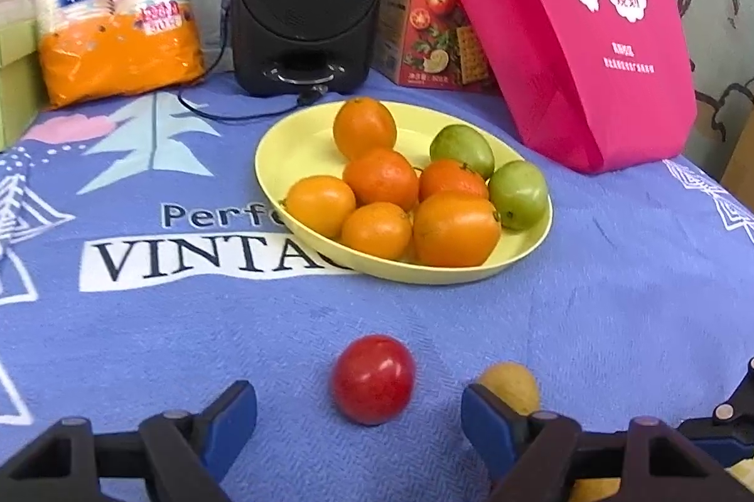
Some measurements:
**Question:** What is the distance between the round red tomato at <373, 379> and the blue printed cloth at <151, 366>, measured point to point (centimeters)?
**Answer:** 8.4 cm

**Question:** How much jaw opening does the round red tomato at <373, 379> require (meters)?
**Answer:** 0.029 m

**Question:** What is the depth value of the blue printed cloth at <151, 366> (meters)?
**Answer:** 0.165 m

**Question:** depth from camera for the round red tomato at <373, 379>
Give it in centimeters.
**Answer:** 15.2 cm

